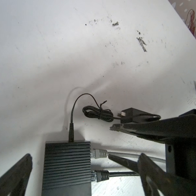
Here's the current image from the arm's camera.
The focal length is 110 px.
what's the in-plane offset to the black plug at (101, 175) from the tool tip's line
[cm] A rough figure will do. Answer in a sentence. Depth aside, aligning with the black plug at (101, 175) needs a move of 3 centimeters right and 9 centimeters down.
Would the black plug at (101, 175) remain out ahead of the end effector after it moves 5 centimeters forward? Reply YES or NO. NO.
